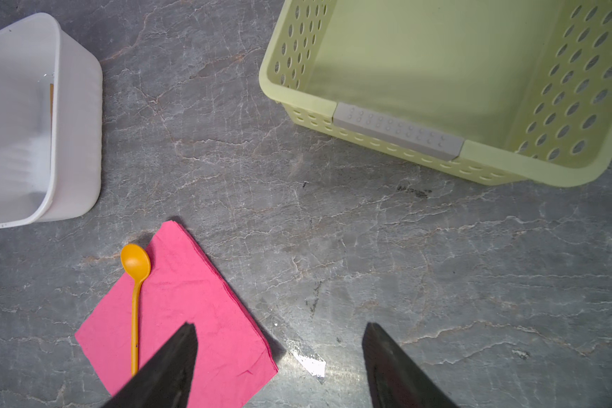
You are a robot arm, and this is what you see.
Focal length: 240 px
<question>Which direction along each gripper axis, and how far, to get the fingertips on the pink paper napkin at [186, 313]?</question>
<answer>4.1 in left; 5.4 in down; 5.0 in forward</answer>
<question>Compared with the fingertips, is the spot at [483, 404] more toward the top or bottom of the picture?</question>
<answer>bottom</answer>
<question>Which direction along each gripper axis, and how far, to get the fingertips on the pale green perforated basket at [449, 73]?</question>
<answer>6.3 in right; 3.5 in up; 7.1 in forward</answer>
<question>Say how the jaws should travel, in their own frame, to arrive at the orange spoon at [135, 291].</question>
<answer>6.6 in left; 5.0 in down; 5.8 in forward</answer>
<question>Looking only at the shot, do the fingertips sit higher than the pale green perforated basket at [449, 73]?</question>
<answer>no</answer>
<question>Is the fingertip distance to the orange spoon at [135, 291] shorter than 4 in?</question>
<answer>no</answer>
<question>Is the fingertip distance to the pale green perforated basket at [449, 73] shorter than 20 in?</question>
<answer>yes</answer>
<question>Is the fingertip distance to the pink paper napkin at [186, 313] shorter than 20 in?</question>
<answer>yes</answer>
